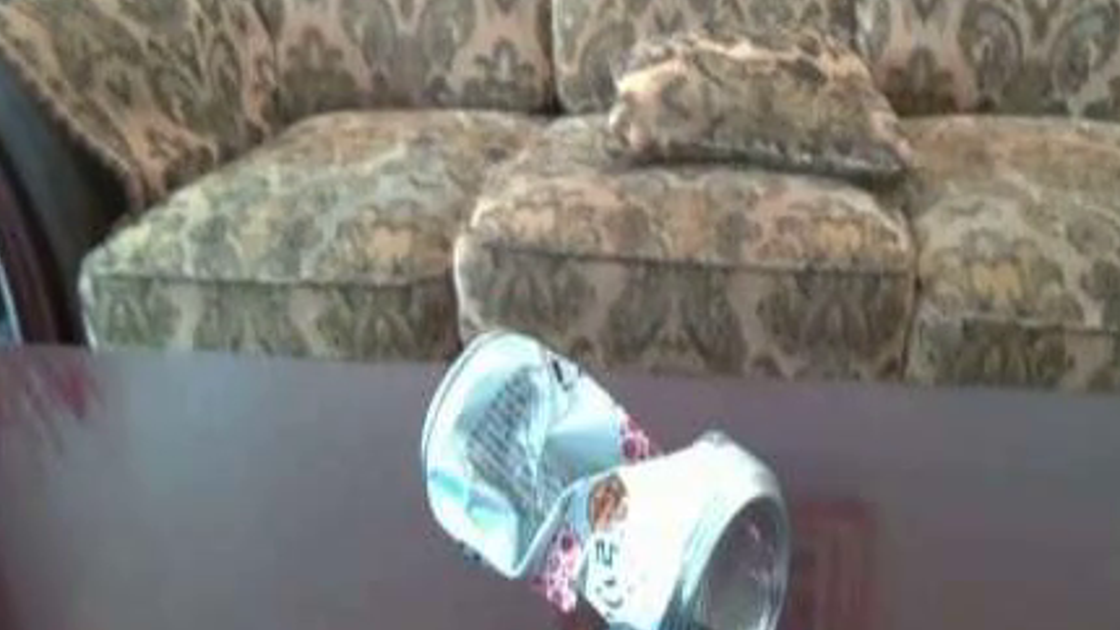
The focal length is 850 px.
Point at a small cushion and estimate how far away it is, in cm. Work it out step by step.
Position in the image: (764, 105)
Edges: (616, 87), (892, 110)
Apparent size = √((892 - 616)² + (110 - 87)²) = 277 px
True size ≈ 37.9 cm
Distance = focal length · true size / apparent size = 850 · 37.9 / 277 = 116.3 cm
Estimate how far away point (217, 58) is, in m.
1.467
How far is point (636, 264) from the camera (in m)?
1.010
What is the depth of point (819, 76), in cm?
117.1
